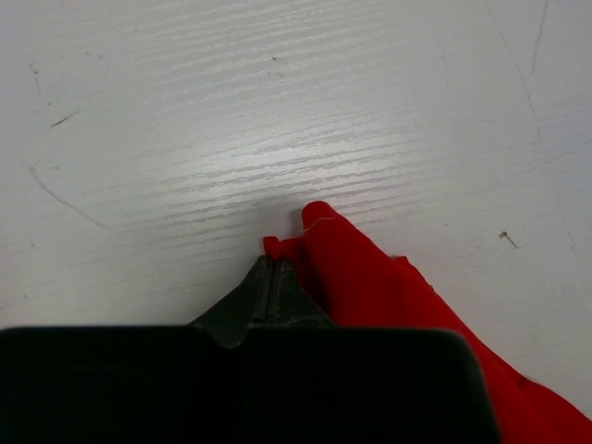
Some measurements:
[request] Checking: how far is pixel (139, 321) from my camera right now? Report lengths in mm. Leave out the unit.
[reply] 152
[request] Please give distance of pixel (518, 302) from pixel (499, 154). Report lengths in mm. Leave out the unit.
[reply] 67
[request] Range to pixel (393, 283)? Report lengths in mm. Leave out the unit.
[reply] 149
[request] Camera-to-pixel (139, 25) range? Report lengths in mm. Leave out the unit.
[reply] 147
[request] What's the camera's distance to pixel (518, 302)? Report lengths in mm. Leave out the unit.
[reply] 160
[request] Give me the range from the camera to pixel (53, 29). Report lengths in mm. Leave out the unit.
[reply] 146
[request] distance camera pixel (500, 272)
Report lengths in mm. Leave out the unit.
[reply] 159
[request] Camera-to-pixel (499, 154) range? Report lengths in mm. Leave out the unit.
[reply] 157
